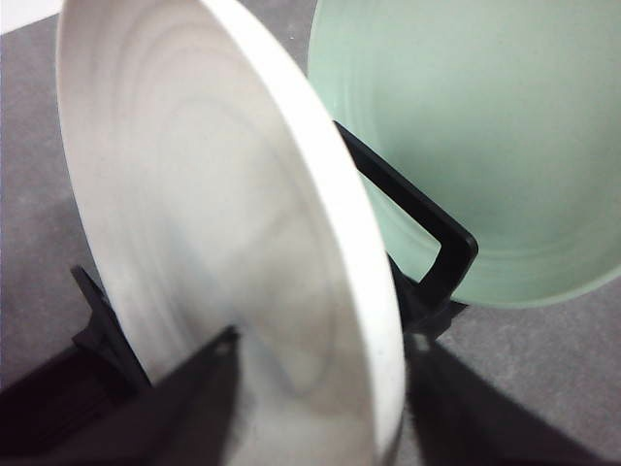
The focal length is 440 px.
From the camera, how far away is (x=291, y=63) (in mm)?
85

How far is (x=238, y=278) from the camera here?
141 millimetres

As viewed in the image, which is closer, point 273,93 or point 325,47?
point 273,93

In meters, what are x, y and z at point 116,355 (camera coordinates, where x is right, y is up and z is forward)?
(-0.104, -0.062, 0.223)

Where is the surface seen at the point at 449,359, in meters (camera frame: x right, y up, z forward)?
(0.030, -0.031, 0.106)

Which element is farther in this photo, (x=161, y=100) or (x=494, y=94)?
(x=494, y=94)

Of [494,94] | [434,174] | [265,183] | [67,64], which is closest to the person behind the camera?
[265,183]

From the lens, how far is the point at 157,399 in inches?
3.42

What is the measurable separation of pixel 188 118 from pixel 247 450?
10.8 centimetres

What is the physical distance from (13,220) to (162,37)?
0.25 metres

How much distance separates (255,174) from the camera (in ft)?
0.40

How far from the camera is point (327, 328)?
0.11 metres

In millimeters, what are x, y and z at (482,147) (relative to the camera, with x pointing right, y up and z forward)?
(81, 43, 224)

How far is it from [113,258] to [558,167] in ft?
0.72

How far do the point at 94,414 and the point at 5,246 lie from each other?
14.1 cm

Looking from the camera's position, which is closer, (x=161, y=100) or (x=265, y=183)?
(x=265, y=183)

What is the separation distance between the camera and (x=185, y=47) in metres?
0.12

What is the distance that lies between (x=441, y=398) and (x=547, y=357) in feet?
0.59

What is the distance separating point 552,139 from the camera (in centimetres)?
19.8

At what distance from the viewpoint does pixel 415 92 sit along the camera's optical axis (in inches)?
9.60

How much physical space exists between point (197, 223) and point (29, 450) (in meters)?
0.16

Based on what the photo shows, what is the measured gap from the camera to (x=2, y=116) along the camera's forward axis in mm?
361

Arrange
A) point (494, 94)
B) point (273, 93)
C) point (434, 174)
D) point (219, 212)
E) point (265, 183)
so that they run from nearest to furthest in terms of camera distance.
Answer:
point (273, 93) < point (265, 183) < point (219, 212) < point (494, 94) < point (434, 174)
